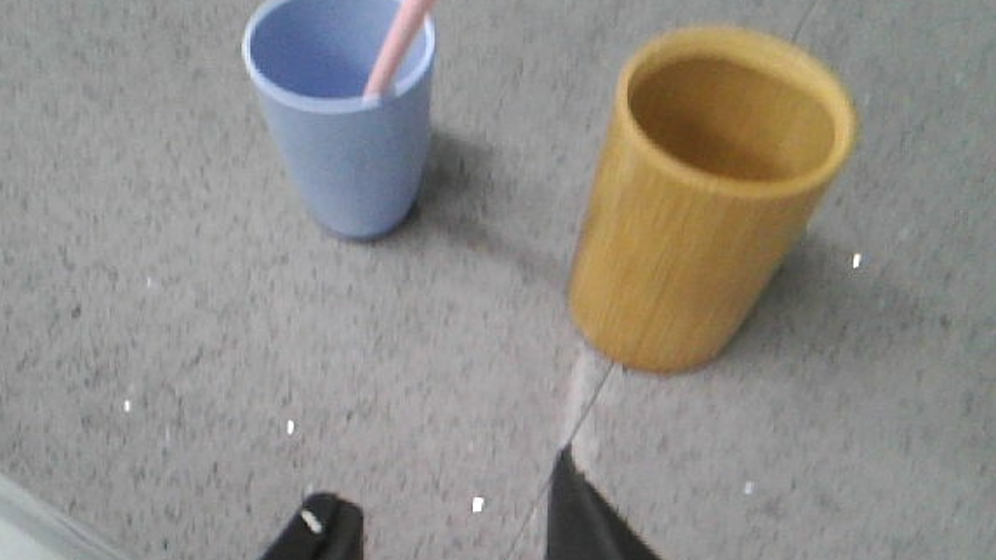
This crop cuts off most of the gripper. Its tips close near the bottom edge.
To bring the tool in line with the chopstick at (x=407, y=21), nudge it left.
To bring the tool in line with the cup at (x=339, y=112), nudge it left.
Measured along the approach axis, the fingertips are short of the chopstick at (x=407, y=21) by 19 centimeters.
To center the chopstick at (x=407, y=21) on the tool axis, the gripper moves 1 centimeter left and 6 centimeters up.
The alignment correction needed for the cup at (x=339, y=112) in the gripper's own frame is 4 centimeters left and 3 centimeters up.
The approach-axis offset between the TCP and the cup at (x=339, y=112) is 24 centimeters.
